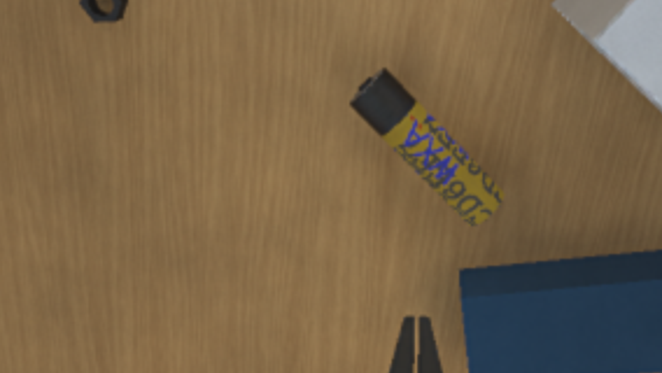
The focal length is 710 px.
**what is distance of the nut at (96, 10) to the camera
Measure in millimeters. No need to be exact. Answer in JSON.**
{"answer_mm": 268}

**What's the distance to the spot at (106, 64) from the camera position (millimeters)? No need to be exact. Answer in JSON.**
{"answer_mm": 278}

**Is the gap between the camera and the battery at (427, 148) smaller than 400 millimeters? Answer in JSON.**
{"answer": true}

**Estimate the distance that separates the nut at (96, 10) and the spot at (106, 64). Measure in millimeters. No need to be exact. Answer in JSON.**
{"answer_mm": 20}

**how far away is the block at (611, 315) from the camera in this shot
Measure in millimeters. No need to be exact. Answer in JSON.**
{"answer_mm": 260}

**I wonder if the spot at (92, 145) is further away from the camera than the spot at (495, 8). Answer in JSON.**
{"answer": true}

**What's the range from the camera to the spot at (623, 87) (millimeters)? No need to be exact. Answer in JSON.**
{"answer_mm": 254}

